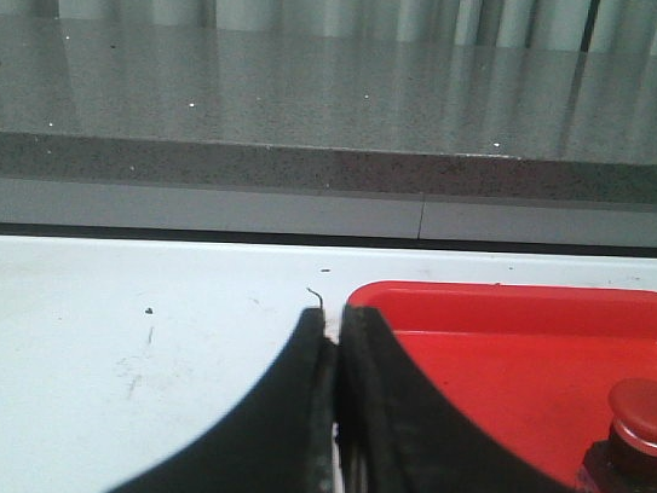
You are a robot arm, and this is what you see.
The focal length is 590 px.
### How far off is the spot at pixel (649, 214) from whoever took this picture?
about 54.7 centimetres

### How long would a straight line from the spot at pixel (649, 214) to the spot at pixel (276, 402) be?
about 55.7 centimetres

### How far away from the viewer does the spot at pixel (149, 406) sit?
about 36.3 centimetres

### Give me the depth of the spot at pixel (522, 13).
about 111.4 centimetres

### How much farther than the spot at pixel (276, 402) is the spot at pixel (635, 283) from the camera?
about 44.2 centimetres

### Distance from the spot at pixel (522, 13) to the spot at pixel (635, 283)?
about 76.4 centimetres

